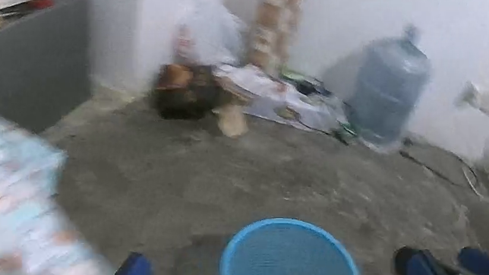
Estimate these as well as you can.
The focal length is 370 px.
Could you tell me the width of the bottle at x=396, y=71? (in m)
=> About 0.24 meters
